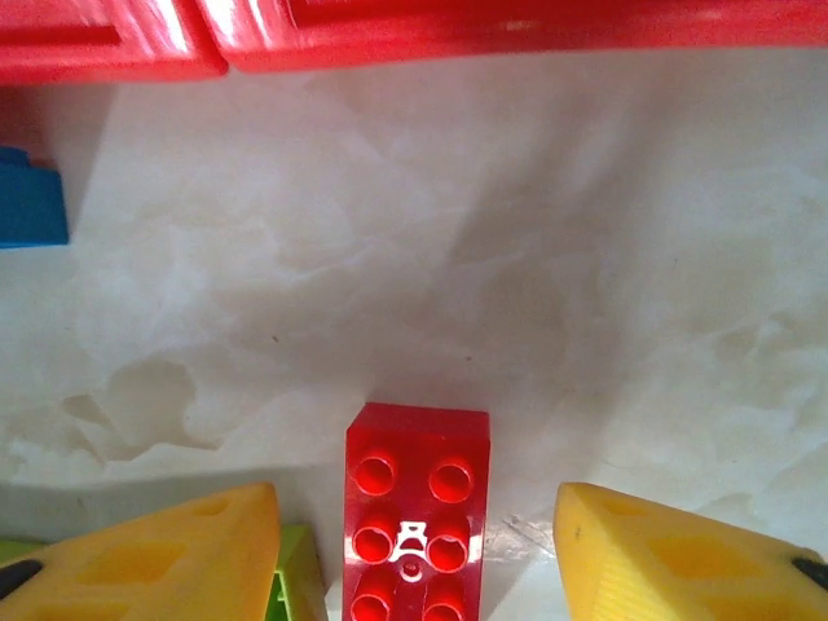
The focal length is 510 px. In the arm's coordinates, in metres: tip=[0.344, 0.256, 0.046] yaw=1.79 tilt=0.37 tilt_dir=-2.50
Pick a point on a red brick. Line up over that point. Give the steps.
Red brick: at (417, 511)
Spot straight below the gripper: (427, 476)
Error right in the picture ≈ -0.003 m
Error up in the picture ≈ -0.010 m
Picture right, in the arm's axes = (cos(yaw), sin(yaw)) = (cos(1.79), sin(1.79)) = (-0.217, 0.976)
Picture up, in the arm's axes = (-sin(yaw), cos(yaw)) = (-0.976, -0.217)
Move = error right × picture right + error up × picture up = -0.003 × (-0.217, 0.976) + (-0.010) × (-0.976, -0.217) = (0.010, -0.001) m
Target = tip + move = (0.344, 0.256) + (0.010, -0.001) = (0.354, 0.255) m
Length of the move = √(0.010² + (-0.001)²) = 0.010 m
Already lined up (within 0.02 m)? 0.010 < 0.02, so yes
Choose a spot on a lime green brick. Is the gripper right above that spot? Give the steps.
Lime green brick: at (300, 576)
Spot straight below the gripper: (427, 476)
Error right in the picture ≈ -0.033 m
Error up in the picture ≈ -0.034 m
Picture right, in the arm's axes = (cos(yaw), sin(yaw)) = (cos(1.79), sin(1.79)) = (-0.217, 0.976)
Picture up, in the arm's axes = (-sin(yaw), cos(yaw)) = (-0.976, -0.217)
Move = error right × picture right + error up × picture up = -0.033 × (-0.217, 0.976) + (-0.034) × (-0.976, -0.217) = (0.040, -0.025) m
Target = tip + move = (0.344, 0.256) + (0.040, -0.025) = (0.384, 0.231) m
Length of the move = √(0.040² + (-0.025)²) = 0.047 m
Lined up (within 0.02 m)? 0.047 ≥ 0.02, so no
